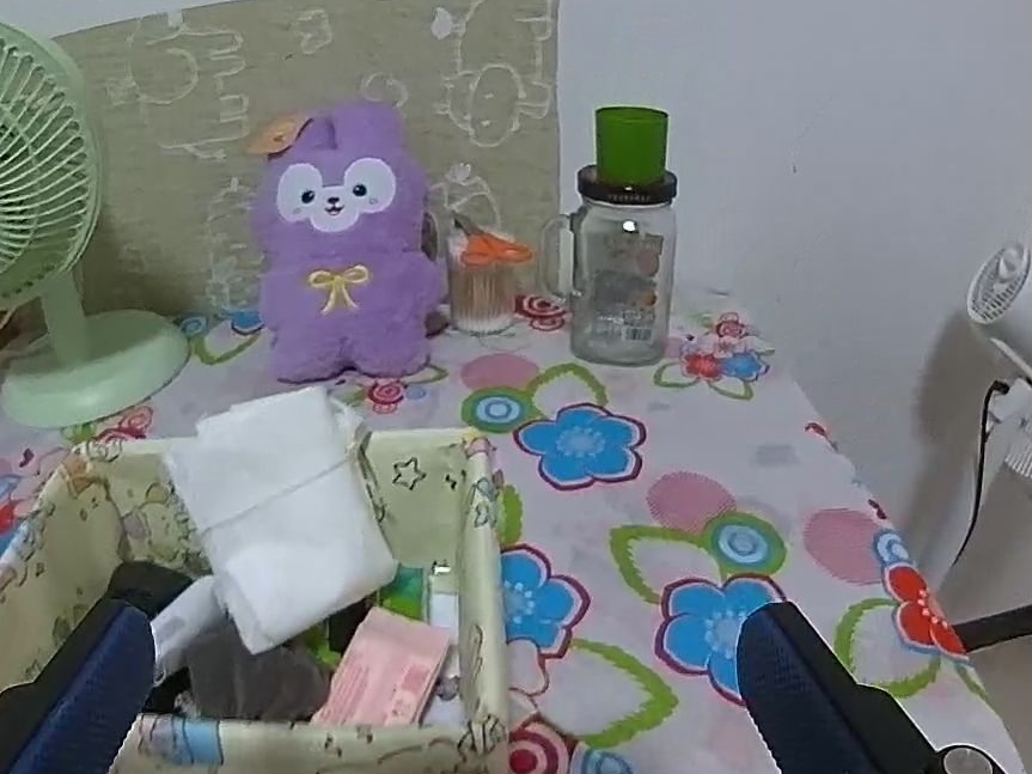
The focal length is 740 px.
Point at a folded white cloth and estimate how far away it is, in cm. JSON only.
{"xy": [289, 511], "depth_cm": 27.7}
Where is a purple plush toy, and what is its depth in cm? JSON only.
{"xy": [346, 260], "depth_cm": 52.2}
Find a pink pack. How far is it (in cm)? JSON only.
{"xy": [391, 666], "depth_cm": 28.6}
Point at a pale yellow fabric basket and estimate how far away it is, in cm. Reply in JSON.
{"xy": [319, 762], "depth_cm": 19.2}
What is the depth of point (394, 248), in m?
0.53
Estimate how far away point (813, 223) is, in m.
0.63
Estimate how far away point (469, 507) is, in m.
0.28
